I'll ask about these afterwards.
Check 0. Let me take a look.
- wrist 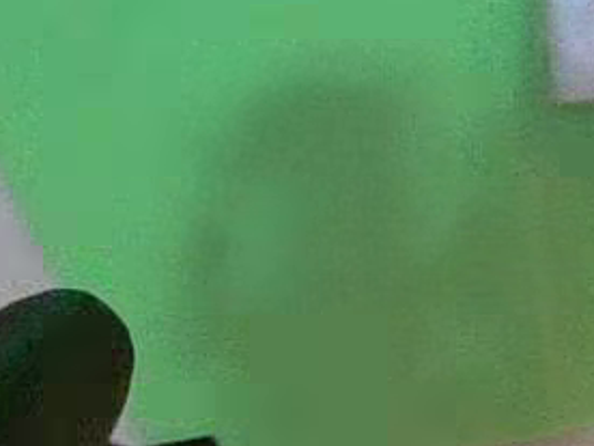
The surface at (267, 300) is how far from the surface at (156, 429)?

77 mm

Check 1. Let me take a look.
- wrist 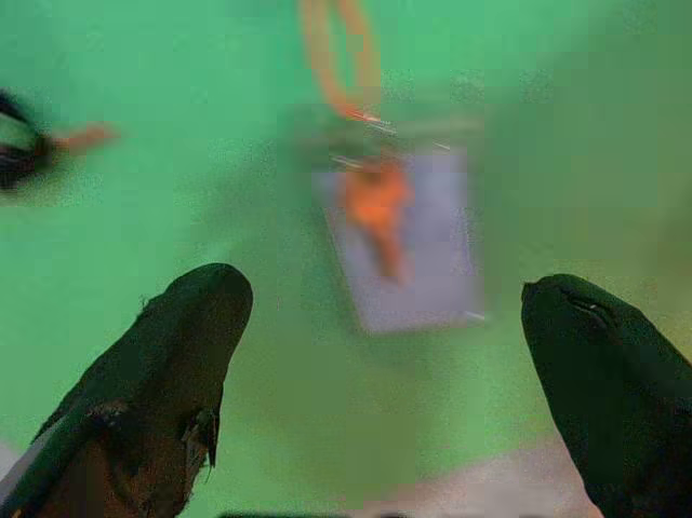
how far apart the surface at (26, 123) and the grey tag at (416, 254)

120 mm

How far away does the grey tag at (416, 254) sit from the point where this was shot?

152 mm

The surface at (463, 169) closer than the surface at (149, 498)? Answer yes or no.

no

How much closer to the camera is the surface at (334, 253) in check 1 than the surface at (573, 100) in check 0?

97 mm

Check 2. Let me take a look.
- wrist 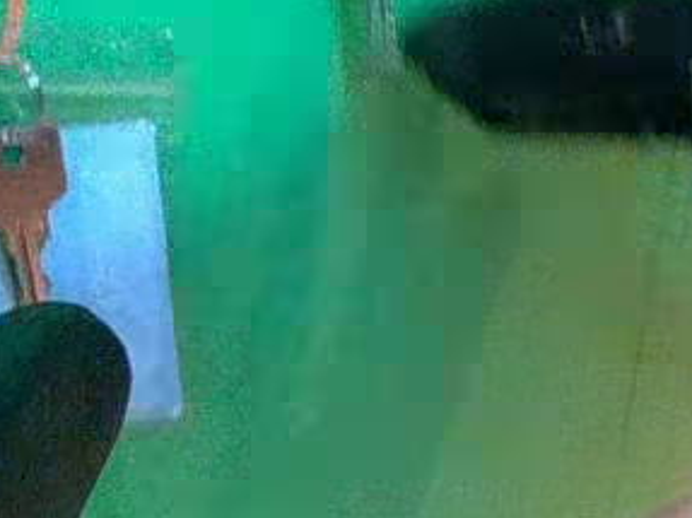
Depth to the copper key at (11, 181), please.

199 mm

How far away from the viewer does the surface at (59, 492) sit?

83 mm

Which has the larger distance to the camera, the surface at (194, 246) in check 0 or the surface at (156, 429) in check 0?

the surface at (156, 429) in check 0

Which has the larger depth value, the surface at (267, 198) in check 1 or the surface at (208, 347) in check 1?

the surface at (267, 198) in check 1

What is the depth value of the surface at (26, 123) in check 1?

118 mm

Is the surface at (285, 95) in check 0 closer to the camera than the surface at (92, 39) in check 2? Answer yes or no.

no

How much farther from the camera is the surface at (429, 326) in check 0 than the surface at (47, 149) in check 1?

175 mm

